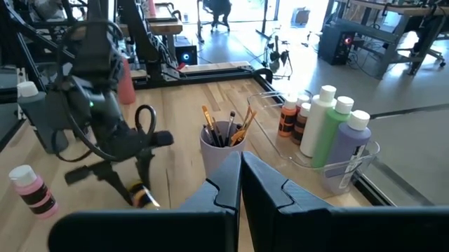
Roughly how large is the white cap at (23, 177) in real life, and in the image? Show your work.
Real size ≈ 3.2 cm
Endpoints: (16, 167), (28, 185)
Size in the image = √((28 - 16)² + (185 - 167)²) = 22 px
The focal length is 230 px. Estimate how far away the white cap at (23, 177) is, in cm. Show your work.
Depth = focal length × real size / size in the image = 230 × 3.2 / 22 = 33.5 cm
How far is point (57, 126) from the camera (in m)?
0.32
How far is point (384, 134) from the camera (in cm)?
193.6
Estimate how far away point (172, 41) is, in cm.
175.1
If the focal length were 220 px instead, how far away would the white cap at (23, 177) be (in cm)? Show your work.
Depth = focal length × real size / size in the image = 220 × 3.2 / 22 = 32.0 cm
